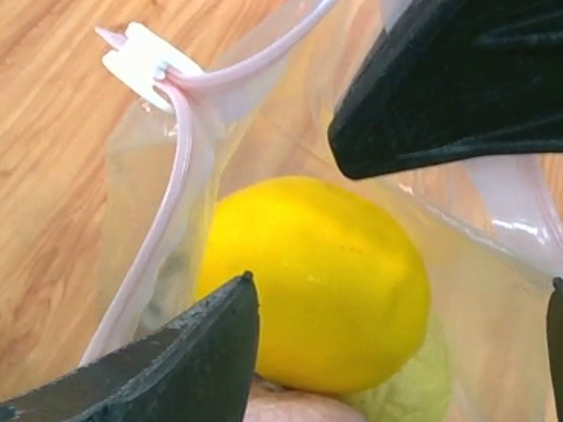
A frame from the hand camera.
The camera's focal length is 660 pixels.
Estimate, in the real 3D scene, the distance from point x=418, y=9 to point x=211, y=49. about 48.7 cm
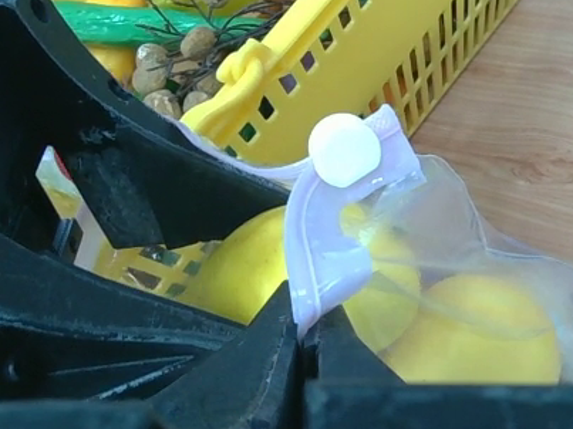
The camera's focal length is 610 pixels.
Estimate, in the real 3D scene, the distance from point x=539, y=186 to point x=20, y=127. about 37.7 cm
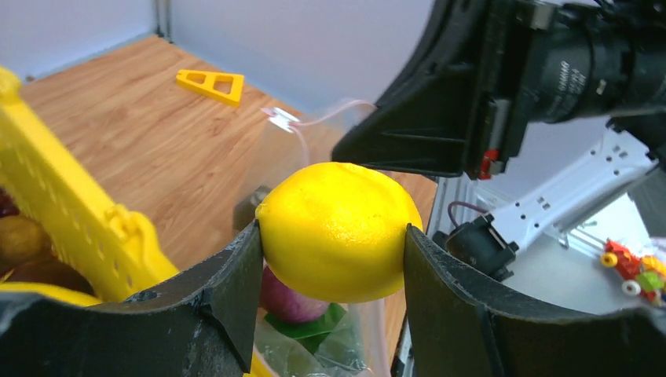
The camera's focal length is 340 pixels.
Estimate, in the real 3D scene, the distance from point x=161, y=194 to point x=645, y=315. about 54.9 cm
